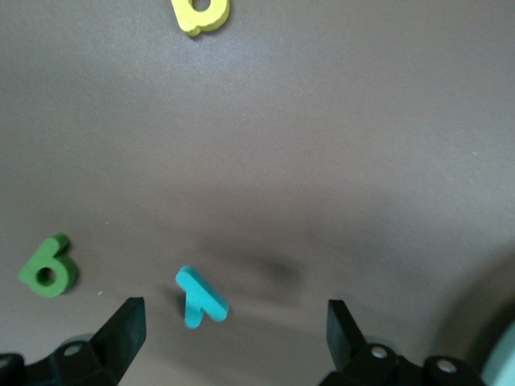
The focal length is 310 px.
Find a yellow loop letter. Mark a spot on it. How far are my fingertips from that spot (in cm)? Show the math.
Where the fingertips would meet: pixel (239, 307), depth ~ 16.4 cm
Yellow loop letter: pixel (194, 20), depth ~ 14.0 cm
Ahead = object depth - fingertip depth = 14.0 - 16.4 = -2.4 cm
Right of the fingertips ~ -1.9 cm
Down from the fingertips ~ -13.9 cm
Straight-line distance = sqrt(ahead**2 + right**2 + down**2) = sqrt((-2.4)**2 + (-1.9)**2 + (-13.9)**2) = 14.2 cm
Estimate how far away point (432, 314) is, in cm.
16.9
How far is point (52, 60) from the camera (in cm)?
15.3
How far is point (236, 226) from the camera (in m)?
0.165
